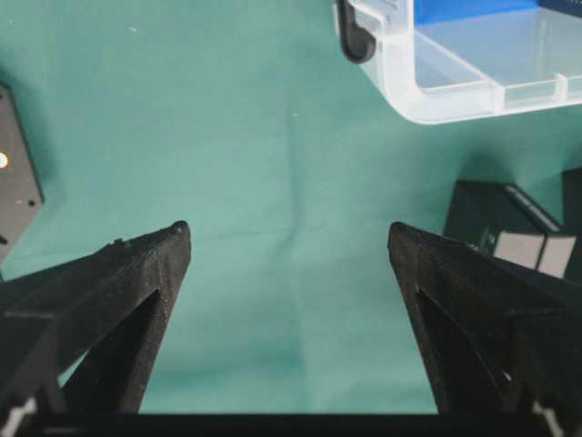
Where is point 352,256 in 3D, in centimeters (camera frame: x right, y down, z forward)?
(5.9, 3.5, 48.0)

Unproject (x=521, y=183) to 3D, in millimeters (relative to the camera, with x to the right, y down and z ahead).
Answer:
(192, -25, 463)

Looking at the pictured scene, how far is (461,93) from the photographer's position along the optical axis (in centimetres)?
25.9

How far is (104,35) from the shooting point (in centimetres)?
38.6

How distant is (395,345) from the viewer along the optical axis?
20.59 inches

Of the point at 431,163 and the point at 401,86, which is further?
the point at 431,163

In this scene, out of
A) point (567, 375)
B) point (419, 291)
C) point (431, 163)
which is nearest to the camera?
point (567, 375)

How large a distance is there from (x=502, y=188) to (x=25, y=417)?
1.398 feet

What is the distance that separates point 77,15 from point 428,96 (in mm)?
246

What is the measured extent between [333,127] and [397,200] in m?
0.083

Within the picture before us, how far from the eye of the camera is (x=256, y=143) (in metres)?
0.429

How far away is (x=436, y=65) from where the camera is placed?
0.976 feet

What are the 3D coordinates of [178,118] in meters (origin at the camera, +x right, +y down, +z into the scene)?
(-0.074, -0.068, 0.415)

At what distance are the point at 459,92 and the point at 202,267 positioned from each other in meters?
0.275

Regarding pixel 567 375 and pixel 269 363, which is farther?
pixel 269 363

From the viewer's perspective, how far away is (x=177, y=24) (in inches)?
15.17

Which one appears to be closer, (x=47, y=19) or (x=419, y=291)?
(x=419, y=291)

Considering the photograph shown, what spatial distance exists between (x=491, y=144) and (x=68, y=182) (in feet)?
1.057

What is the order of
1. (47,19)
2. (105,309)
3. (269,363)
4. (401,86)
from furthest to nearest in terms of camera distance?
(269,363) → (47,19) → (401,86) → (105,309)

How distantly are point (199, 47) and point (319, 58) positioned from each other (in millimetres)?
83

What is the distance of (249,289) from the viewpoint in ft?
1.595

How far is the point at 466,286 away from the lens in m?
0.108

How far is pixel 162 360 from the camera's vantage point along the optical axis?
0.510m
